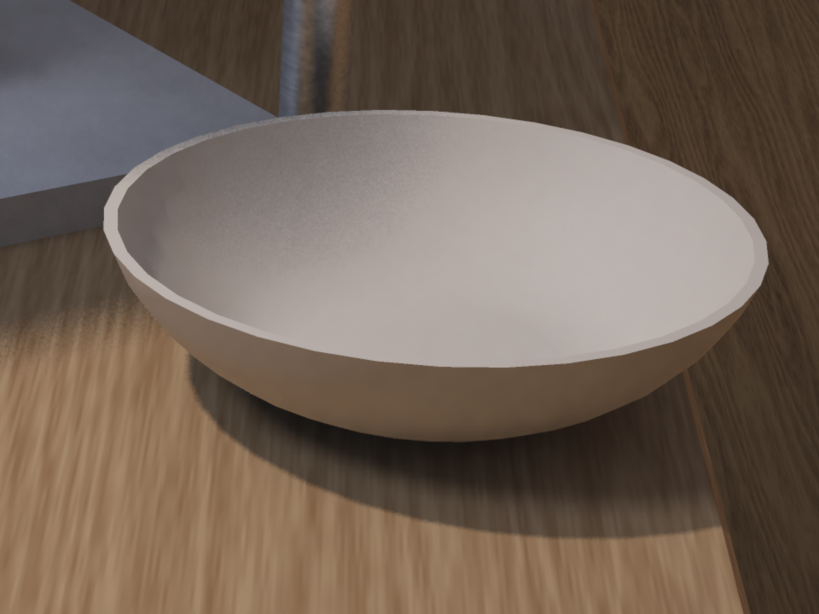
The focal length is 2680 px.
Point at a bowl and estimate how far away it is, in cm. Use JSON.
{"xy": [433, 268], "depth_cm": 64.4}
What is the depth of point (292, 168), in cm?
64.5
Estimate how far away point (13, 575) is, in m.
0.513
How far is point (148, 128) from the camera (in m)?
0.702
